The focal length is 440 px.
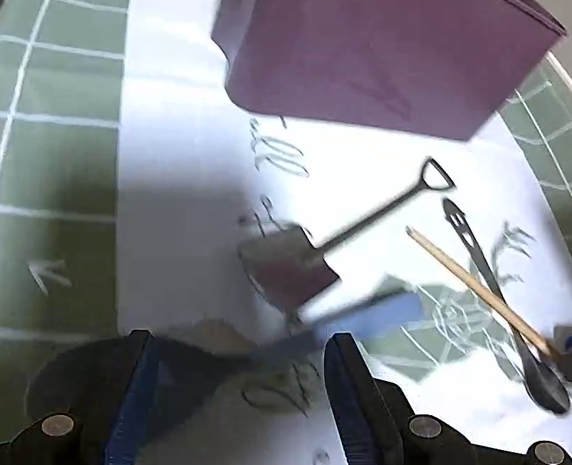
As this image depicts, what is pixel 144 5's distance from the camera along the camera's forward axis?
230 mm

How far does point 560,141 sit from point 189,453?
378 millimetres

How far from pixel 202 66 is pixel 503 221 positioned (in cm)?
20.3

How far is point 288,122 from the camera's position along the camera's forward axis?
8.66 inches

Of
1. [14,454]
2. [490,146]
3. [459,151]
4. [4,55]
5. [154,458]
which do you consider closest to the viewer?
[14,454]

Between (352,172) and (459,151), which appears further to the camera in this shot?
(459,151)

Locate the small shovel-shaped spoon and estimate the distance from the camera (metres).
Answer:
(295, 270), 0.175 metres

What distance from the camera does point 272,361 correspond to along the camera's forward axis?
15.1 centimetres

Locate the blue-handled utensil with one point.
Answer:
(352, 323)

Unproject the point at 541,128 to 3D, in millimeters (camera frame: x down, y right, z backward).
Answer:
(-93, 236, -345)

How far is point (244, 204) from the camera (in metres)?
0.183

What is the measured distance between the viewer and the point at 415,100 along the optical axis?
0.754 ft

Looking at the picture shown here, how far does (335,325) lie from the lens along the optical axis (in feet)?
0.556

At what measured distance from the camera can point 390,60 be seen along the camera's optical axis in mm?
199

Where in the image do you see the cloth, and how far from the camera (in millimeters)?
(181,45), 220 millimeters

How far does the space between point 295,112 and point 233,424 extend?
0.151 m

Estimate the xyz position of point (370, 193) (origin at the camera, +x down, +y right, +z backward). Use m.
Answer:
(-0.019, 0.043, -0.217)

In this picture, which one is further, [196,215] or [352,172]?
[352,172]

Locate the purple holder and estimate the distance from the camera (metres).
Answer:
[373,31], 0.181 metres

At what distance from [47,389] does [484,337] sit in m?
0.191

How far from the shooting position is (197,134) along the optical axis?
192mm
